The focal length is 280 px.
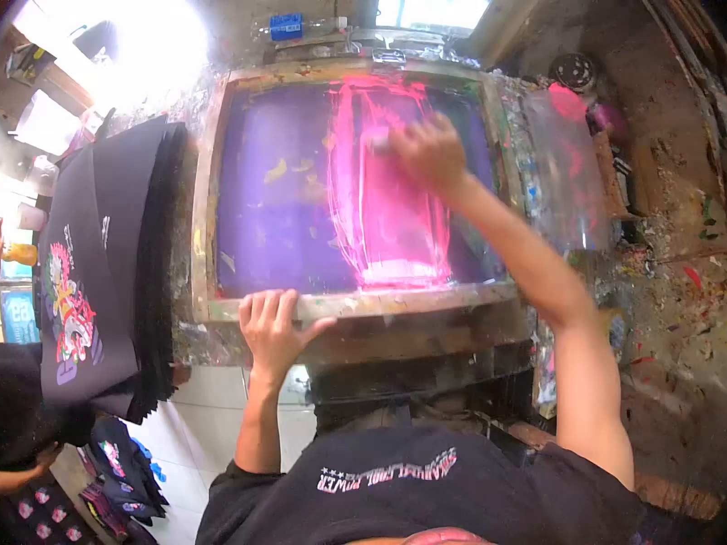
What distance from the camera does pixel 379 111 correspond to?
450 mm

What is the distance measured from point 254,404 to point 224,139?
44.8cm

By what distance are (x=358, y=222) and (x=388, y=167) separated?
0.107 meters

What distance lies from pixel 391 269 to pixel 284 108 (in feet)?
1.144

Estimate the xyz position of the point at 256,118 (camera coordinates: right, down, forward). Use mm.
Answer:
(-196, -282, 428)

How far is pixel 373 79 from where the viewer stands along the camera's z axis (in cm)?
43.9

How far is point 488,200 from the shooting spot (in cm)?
34.5

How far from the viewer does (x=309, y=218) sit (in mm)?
433

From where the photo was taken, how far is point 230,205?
0.419 meters

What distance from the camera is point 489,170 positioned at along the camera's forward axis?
470 millimetres

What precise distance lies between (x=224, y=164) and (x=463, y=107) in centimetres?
46.4

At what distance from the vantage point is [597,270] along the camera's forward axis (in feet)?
1.579

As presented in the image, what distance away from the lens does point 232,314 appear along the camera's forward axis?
1.239 ft

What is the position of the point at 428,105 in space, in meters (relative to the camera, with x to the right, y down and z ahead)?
(0.125, -0.322, 0.457)

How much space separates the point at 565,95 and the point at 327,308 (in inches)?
29.65

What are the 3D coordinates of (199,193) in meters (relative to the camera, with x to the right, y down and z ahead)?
(-0.261, -0.126, 0.379)

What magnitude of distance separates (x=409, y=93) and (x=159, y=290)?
0.581 m

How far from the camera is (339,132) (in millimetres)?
440
